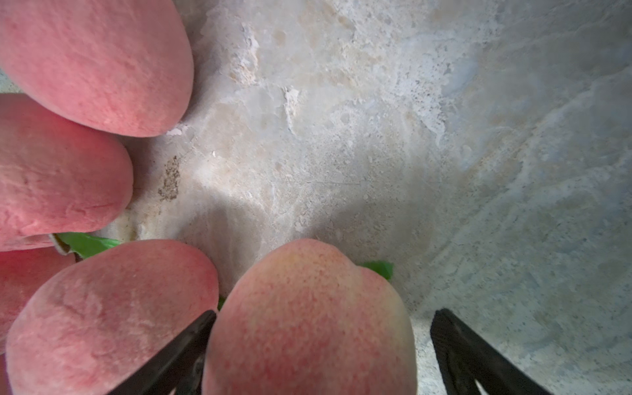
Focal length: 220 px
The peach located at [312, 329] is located 3 centimeters from the end effector's fingertips.
